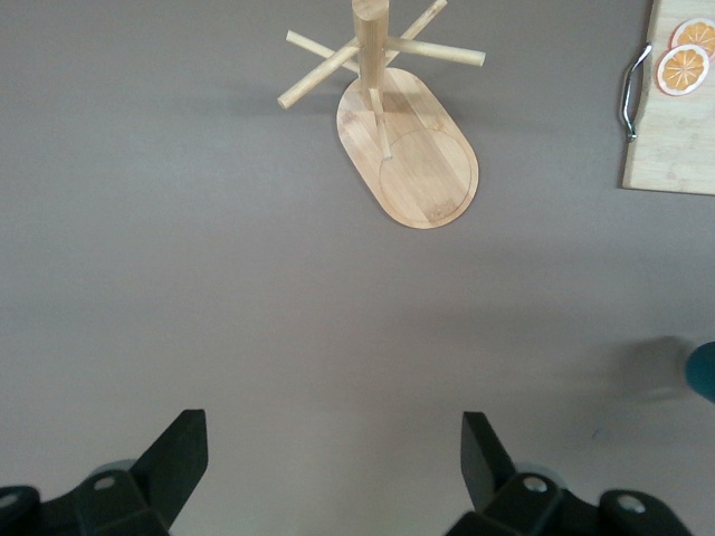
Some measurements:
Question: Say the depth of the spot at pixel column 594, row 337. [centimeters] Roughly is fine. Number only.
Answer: 61

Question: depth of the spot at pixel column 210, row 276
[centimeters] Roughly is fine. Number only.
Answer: 60

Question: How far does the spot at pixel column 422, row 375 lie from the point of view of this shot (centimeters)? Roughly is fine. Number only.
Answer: 62

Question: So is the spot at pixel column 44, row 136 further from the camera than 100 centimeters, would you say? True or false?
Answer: false

